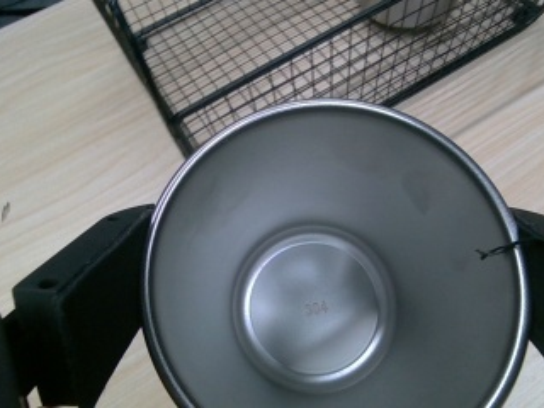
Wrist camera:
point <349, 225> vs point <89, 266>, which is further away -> That's point <349, 225>.
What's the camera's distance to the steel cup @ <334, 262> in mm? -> I'd say 119 millimeters.
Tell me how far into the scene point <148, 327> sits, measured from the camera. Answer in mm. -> Maybe 84 millimeters.
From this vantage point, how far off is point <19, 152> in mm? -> 320 millimeters or so.
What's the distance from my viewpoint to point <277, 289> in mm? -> 118 millimeters, roughly.
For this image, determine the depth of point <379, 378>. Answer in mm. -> I'd estimate 101 millimeters.
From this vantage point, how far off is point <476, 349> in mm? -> It's roughly 84 millimeters from the lens.
